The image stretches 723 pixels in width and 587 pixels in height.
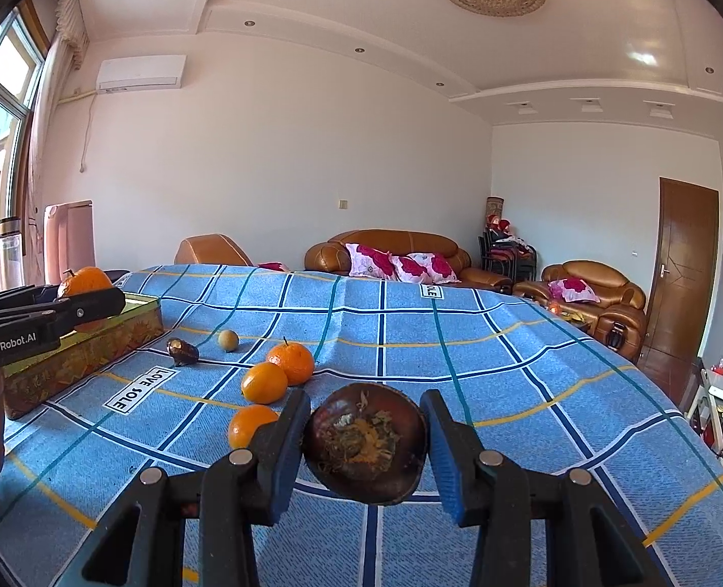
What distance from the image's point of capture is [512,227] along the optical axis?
4.088 m

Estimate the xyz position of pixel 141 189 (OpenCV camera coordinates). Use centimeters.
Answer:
(-181.4, -90.1, 200.8)

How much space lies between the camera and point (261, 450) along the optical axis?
0.073 meters

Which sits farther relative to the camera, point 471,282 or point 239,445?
point 471,282

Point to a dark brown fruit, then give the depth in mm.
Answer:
(366,443), 86 mm

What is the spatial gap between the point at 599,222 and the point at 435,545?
4280 millimetres

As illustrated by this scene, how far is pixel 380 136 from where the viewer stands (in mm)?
3159

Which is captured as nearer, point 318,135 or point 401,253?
point 318,135

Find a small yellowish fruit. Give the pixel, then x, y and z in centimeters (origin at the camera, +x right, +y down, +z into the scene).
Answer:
(228,341), at (-16.2, 5.6, 35.2)

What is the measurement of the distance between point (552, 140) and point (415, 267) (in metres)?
2.956

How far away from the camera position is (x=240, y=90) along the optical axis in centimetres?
224.1

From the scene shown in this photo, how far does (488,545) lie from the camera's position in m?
0.041

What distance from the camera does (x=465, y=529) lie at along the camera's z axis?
13.2 cm

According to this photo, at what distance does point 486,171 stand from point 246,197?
3482mm

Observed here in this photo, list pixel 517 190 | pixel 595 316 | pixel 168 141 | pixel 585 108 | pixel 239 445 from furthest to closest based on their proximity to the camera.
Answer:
1. pixel 517 190
2. pixel 585 108
3. pixel 595 316
4. pixel 168 141
5. pixel 239 445

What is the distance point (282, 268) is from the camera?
230.6 cm

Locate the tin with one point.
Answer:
(80, 358)

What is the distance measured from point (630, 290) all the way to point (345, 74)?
12.638 feet

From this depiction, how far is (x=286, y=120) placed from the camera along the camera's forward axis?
2564mm

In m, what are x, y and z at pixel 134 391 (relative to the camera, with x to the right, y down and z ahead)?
(-0.224, 0.091, 0.235)
